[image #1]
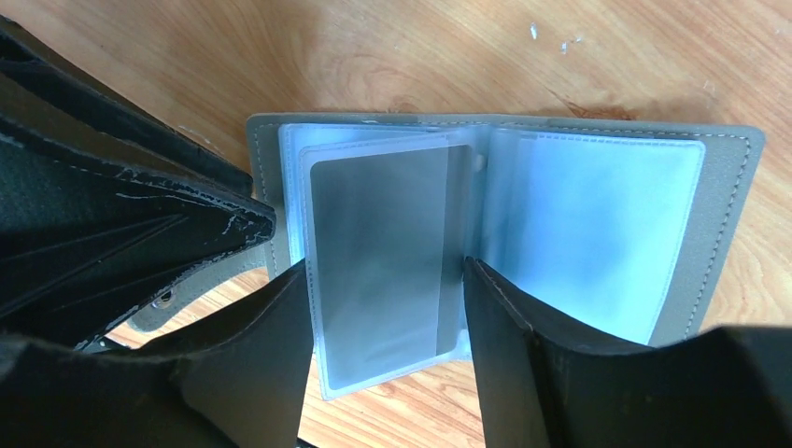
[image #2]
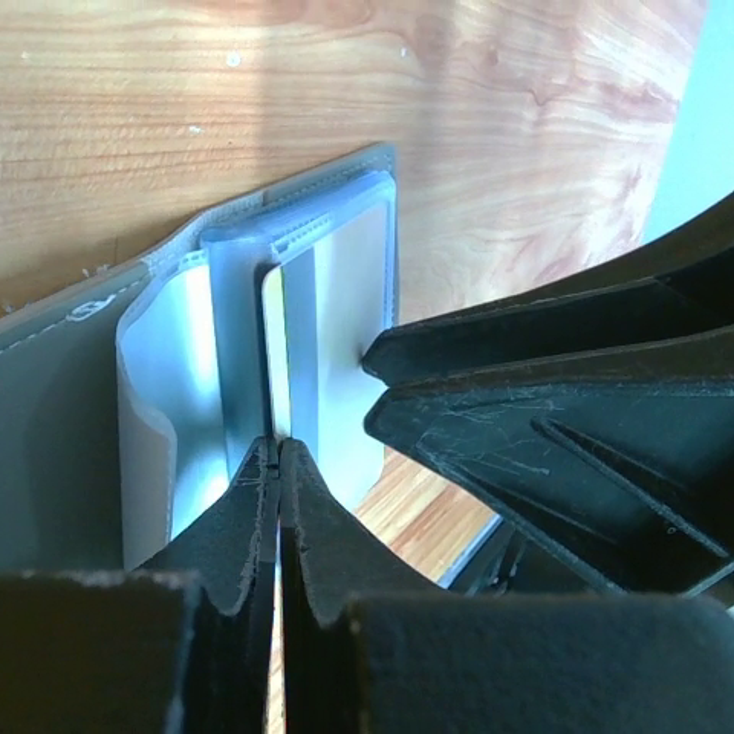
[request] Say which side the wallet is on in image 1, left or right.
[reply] right
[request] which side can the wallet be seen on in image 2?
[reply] left
